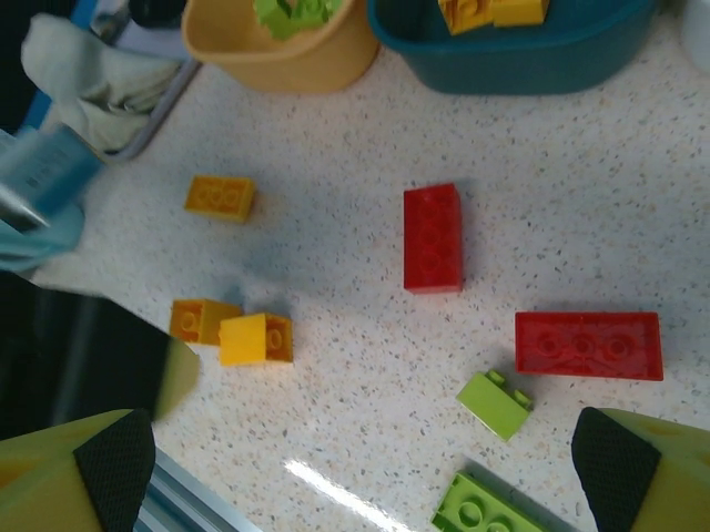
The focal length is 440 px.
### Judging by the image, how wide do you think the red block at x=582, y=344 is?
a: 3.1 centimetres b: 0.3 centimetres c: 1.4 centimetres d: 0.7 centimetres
a

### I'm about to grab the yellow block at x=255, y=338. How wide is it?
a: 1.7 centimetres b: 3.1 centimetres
b

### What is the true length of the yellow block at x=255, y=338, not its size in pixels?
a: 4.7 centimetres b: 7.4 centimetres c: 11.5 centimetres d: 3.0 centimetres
a

